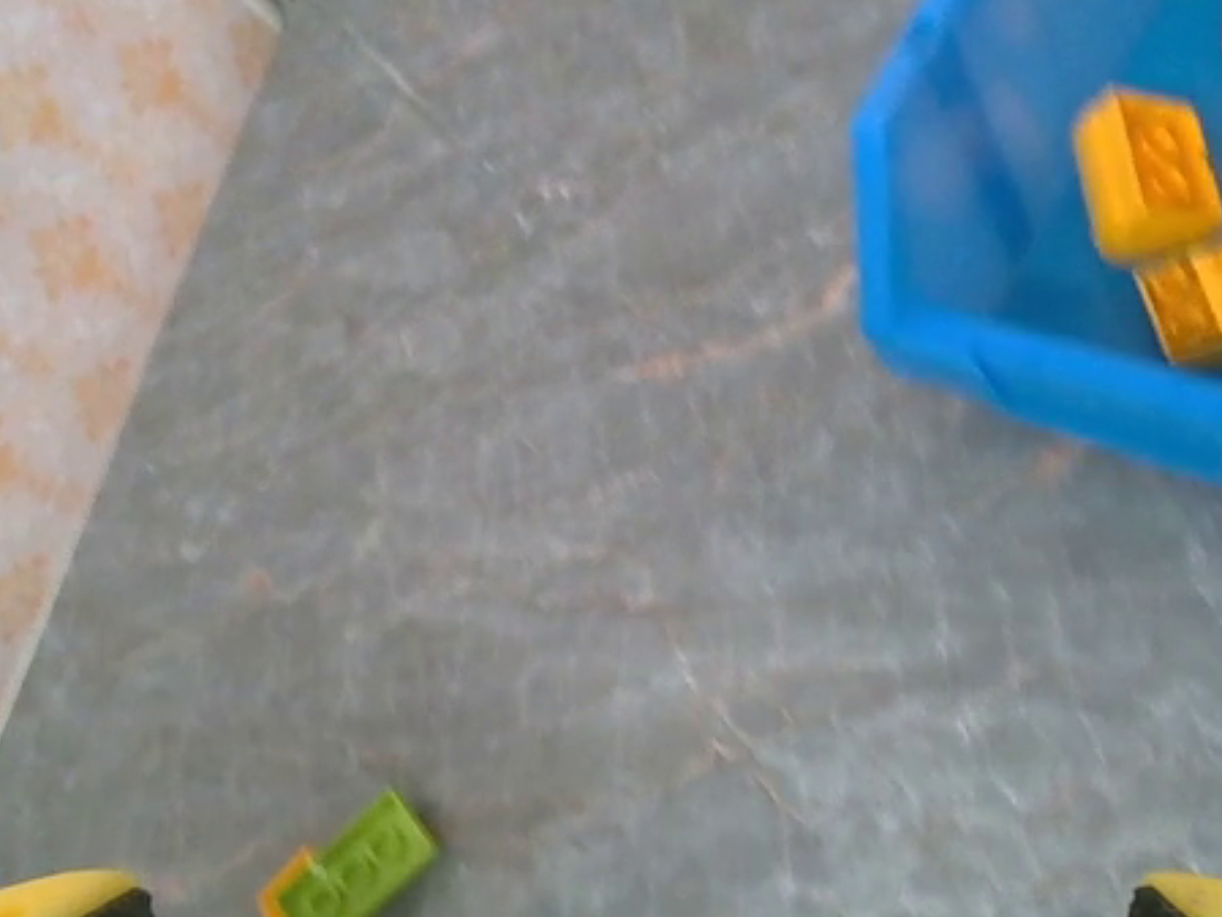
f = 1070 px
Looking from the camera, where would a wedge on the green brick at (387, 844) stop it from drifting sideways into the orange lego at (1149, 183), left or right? Right.
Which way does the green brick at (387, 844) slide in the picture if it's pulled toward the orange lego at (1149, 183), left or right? Right.
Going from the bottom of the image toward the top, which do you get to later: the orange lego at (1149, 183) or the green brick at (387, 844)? The orange lego.
